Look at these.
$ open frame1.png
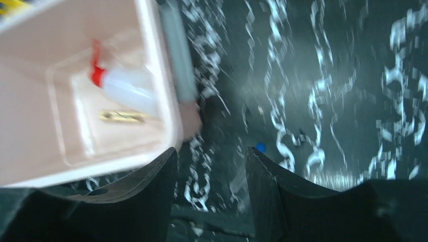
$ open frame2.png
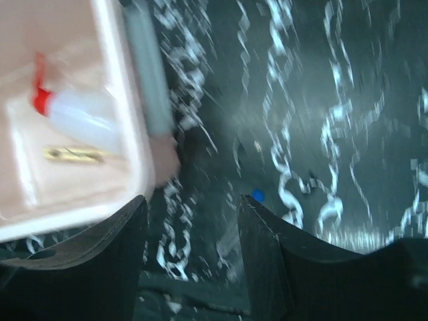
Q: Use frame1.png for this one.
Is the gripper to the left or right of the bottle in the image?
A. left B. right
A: B. right
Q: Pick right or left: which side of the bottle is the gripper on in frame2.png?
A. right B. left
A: A. right
